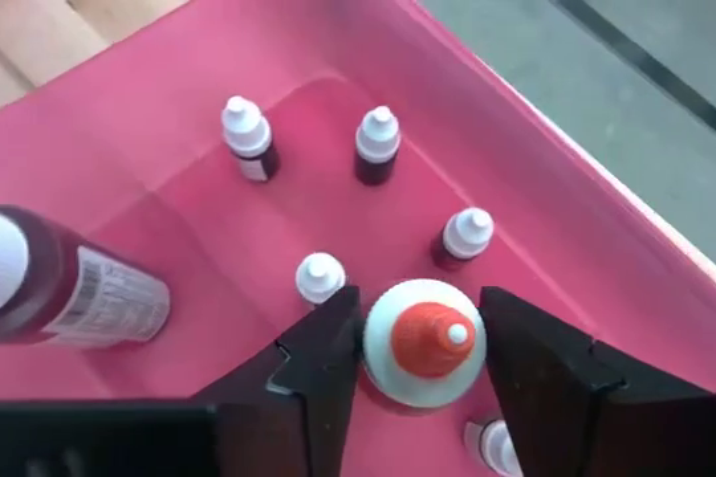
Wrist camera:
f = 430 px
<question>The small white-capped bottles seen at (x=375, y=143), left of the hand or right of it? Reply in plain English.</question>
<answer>Horizontally, the small white-capped bottles seen at (x=375, y=143) is offset from the gripper to the left.</answer>
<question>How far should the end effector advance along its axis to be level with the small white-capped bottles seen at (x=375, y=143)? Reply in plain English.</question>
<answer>Along where the gripper points, the separation between its tips and the small white-capped bottles seen at (x=375, y=143) is 0.08 metres.</answer>
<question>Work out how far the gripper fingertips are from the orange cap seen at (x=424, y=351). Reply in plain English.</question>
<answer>Measured from the fingertips, the orange cap seen at (x=424, y=351) is 0.02 metres away.</answer>
